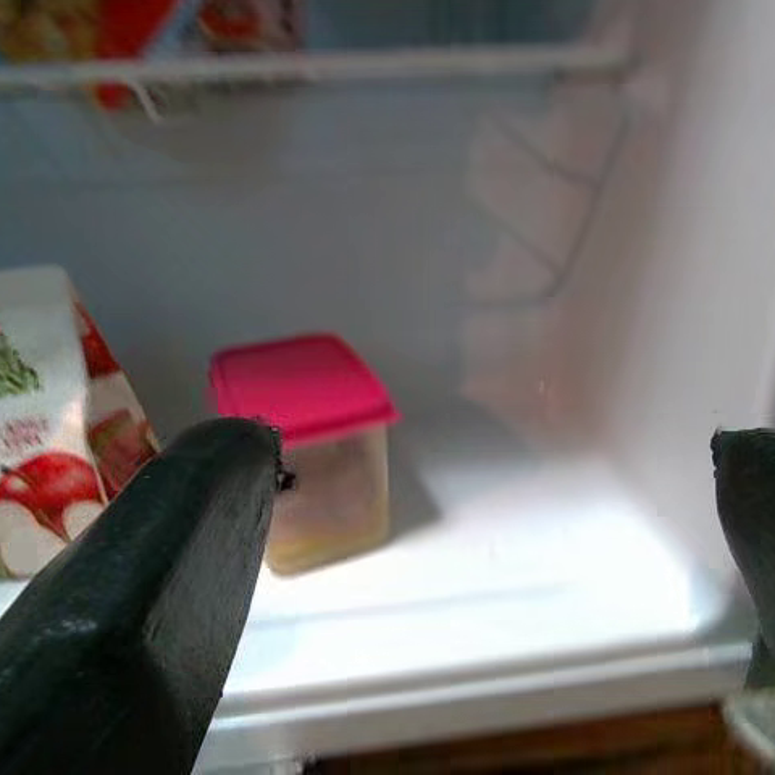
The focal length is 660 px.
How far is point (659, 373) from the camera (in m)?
0.265
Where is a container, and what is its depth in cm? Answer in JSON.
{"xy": [301, 444], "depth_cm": 24.0}
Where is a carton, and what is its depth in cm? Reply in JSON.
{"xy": [8, 420], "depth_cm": 24.5}
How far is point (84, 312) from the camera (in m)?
0.259
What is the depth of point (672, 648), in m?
0.232
